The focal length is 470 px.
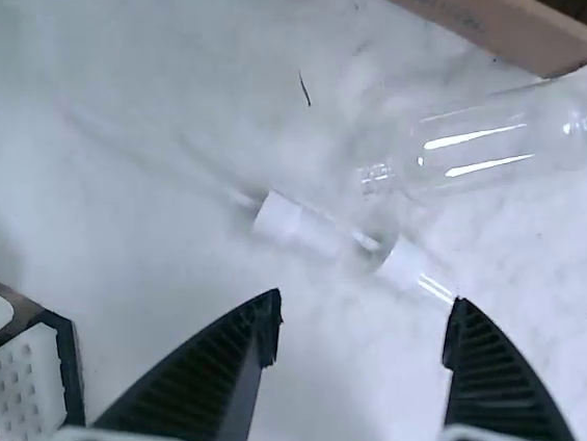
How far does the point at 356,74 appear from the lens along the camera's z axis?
0.23m

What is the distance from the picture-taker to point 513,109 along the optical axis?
22.0cm

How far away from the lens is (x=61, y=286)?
0.26 metres

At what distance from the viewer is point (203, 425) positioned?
8.6 cm

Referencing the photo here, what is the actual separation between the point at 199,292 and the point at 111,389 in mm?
81

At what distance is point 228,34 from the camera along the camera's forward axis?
230 millimetres

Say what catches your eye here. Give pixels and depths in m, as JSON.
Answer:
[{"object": "uncapped bottle", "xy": [510, 143], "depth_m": 0.221}, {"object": "box wall", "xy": [469, 18], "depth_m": 0.194}]

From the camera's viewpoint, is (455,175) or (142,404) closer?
(142,404)

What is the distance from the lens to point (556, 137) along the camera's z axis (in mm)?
217

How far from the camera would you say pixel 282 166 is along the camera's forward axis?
0.779ft

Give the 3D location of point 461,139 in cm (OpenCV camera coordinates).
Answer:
(8.1, -3.9, 22.5)

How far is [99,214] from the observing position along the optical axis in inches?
9.94

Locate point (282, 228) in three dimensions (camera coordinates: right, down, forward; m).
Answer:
(-0.006, 0.004, 0.234)

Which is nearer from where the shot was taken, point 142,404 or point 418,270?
point 142,404

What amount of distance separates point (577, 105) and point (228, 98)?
0.543ft

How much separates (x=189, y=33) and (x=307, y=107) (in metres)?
0.07

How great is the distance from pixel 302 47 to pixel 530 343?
18.6 cm
